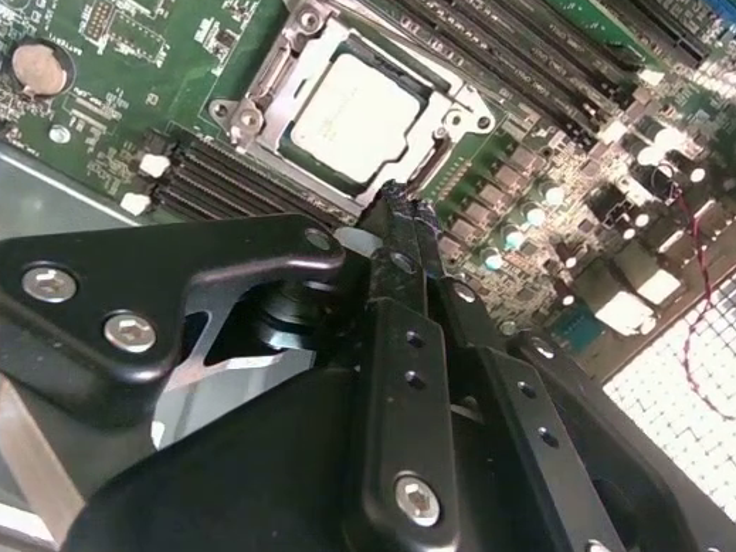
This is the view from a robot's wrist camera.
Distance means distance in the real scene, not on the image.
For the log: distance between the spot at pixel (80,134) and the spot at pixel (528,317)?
Straight-line distance, the spot at pixel (80,134) to the spot at pixel (528,317): 22.7 cm.
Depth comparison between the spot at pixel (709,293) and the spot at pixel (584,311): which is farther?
Between the spot at pixel (709,293) and the spot at pixel (584,311), the object deeper in the scene is the spot at pixel (584,311).
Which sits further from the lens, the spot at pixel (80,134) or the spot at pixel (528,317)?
Of the spot at pixel (528,317) and the spot at pixel (80,134), the one with the larger depth is the spot at pixel (528,317).
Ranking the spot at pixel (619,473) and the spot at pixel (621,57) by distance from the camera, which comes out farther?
Of the spot at pixel (619,473) and the spot at pixel (621,57), the one with the larger depth is the spot at pixel (621,57).
